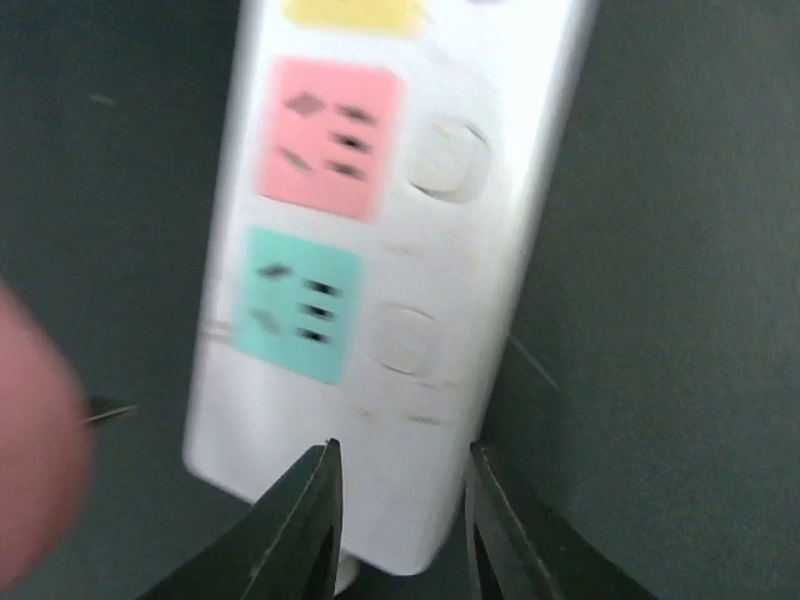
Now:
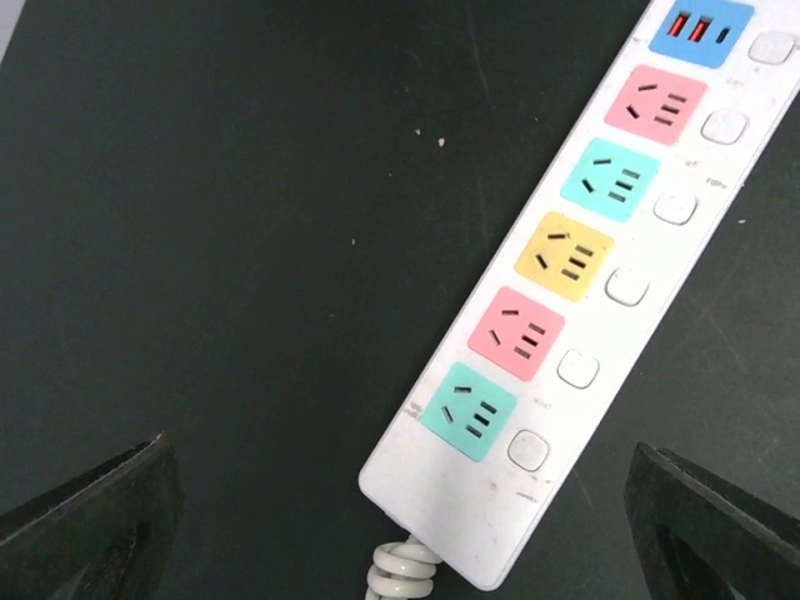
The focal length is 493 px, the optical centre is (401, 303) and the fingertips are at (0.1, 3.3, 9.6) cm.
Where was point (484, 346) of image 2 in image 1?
[281, 182]
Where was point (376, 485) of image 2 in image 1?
[213, 464]
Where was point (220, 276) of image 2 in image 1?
out of view
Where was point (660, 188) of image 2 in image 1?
out of view
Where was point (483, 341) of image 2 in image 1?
[276, 174]
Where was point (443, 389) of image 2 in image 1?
[244, 281]
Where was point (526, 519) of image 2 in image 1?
[434, 456]
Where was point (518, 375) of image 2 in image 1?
[349, 214]
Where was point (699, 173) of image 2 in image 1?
out of view
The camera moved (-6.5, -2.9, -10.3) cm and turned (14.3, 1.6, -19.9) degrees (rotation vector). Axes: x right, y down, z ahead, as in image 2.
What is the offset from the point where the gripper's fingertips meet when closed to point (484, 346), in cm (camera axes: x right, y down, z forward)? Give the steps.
Match in image 1: (281, 182)
Lens distortion: small
With the camera's turn undone = (281, 182) rotated by (-14.3, -1.6, 19.9) degrees = (298, 270)
Shift in x = 298 − 484 = -186 px
Pixels from centre = 298 − 401 = -103 px
Depth = (focal length × move right − pixels from centre × move ahead) / shift = (493 × (-6.5) − (-103) × (-10.3)) / (-186) = (-3204.5 − 1060.9) / (-186) = -4265.4 / (-186) = 22.9 cm
Right of the camera = (x − centre x) × depth / focal length = (484 − 401) × 22.9 / 493 = 3.9 cm
Down from the camera = (y − centre y) × depth / focal length = (346 − 303) × 22.9 / 493 = 2.0 cm
From the fingertips = (right, down, depth) − fingertips = (3.9, 2.0, 22.9) − (0.1, 3.3, 9.6) = (3.8, -1.3, 13.3) cm
Between the fingers? no
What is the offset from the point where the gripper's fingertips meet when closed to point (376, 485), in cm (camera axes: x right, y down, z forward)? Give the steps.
Match in image 1: (213, 464)
Lens distortion: small
With the camera's turn undone = (213, 464) rotated by (-14.3, -1.6, 19.9) degrees = (105, 526)
Shift in x = 105 − 376 = -271 px
Pixels from centre = 105 − 401 = -296 px
Depth = (focal length × move right − pixels from centre × move ahead) / shift = (493 × (-6.5) − (-296) × (-10.3)) / (-271) = (-3204.5 − 3048.8) / (-271) = -6253.3 / (-271) = 23.1 cm
Right of the camera = (x − centre x) × depth / focal length = (376 − 401) × 23.1 / 493 = -1.2 cm
Down from the camera = (y − centre y) × depth / focal length = (485 − 303) × 23.1 / 493 = 8.5 cm
From the fingertips = (right, down, depth) − fingertips = (-1.2, 8.5, 23.1) − (0.1, 3.3, 9.6) = (-1.3, 5.2, 13.5) cm
Between the fingers? no
